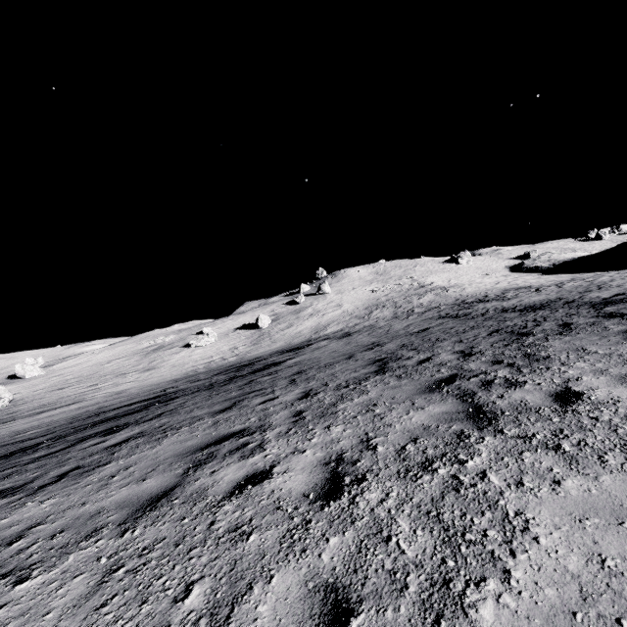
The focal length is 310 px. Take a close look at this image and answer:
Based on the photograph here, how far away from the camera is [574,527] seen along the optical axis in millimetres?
2096

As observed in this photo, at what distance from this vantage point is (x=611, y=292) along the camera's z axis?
13.1 m

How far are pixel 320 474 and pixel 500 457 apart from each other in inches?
72.3

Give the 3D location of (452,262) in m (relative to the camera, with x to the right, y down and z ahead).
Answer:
(32.50, -12.06, 73.50)

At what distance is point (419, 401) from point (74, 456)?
281 inches

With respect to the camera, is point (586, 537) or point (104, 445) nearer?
point (586, 537)

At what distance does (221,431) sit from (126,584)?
347 centimetres

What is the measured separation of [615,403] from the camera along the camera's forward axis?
3.63 meters

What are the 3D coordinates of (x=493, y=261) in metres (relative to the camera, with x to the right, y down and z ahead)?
(41.07, -11.97, 71.62)

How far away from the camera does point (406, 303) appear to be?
132 ft

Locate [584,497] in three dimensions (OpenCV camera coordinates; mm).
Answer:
(2020, 1370, 2338)

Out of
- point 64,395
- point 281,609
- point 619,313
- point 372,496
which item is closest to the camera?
point 281,609

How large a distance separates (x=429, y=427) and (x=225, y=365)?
26.4 metres

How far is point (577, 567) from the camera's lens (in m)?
1.82

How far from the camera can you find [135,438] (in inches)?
273

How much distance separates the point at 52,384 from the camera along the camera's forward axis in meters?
36.2

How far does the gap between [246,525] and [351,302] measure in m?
49.6

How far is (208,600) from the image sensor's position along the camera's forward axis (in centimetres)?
213

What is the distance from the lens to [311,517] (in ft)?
9.11

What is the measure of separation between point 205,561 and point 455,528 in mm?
1958

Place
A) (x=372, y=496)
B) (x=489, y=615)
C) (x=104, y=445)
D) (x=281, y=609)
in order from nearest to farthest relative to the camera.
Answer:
1. (x=489, y=615)
2. (x=281, y=609)
3. (x=372, y=496)
4. (x=104, y=445)

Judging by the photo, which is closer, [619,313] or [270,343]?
[619,313]

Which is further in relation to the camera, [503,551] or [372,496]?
[372,496]
